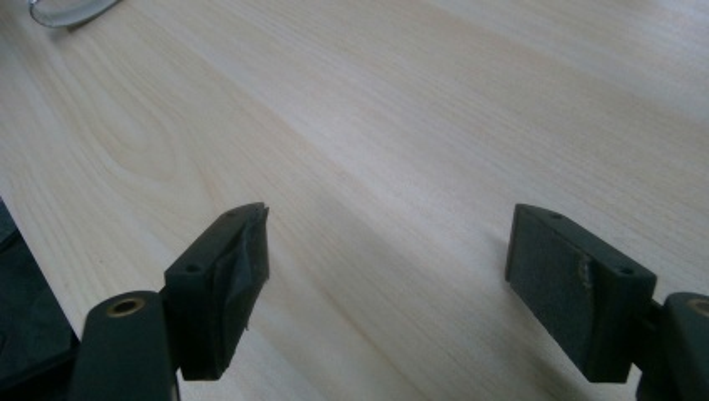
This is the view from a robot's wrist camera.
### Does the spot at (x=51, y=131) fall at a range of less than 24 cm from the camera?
yep

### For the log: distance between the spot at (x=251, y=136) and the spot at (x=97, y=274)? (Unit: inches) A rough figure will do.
3 in

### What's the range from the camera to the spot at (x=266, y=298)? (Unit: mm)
121 mm

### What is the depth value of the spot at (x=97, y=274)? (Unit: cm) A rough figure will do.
14 cm

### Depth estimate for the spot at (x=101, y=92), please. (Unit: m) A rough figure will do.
0.18 m

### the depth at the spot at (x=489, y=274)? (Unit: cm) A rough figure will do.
11 cm

